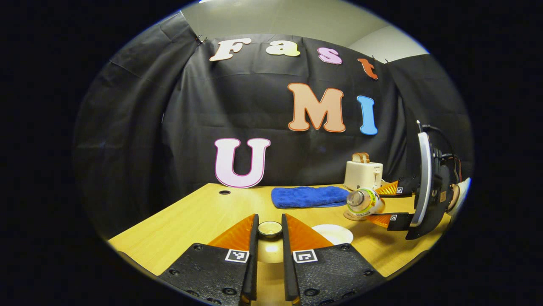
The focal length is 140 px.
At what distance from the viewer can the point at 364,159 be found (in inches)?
21.25

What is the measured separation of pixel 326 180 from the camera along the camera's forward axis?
2.375 feet

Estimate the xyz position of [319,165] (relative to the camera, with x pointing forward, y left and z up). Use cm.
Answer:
(72.4, -27.4, -7.0)

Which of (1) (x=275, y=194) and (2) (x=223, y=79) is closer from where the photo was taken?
(1) (x=275, y=194)

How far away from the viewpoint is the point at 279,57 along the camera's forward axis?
690 millimetres

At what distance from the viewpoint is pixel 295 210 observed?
39.6 centimetres

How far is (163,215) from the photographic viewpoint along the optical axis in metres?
0.245

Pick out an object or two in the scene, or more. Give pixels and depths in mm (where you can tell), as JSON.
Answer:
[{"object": "lid", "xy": [270, 229]}, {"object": "bottle", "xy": [364, 202], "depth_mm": 159}, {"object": "toaster", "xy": [363, 174], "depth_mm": 486}, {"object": "blue cloth", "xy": [310, 196], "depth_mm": 455}]

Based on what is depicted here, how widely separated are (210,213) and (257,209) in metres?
0.149

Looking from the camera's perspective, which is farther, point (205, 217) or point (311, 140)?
point (311, 140)

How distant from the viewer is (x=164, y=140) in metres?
0.509

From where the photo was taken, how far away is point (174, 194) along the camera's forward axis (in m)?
0.557

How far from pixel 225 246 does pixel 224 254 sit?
15mm

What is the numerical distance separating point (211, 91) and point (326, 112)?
0.689 meters

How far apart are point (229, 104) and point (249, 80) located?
0.682ft

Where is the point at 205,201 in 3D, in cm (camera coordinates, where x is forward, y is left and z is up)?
(41.6, 23.3, -18.6)

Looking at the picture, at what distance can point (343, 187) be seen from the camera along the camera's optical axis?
0.647 m

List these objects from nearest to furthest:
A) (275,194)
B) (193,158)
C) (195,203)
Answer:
(195,203), (275,194), (193,158)
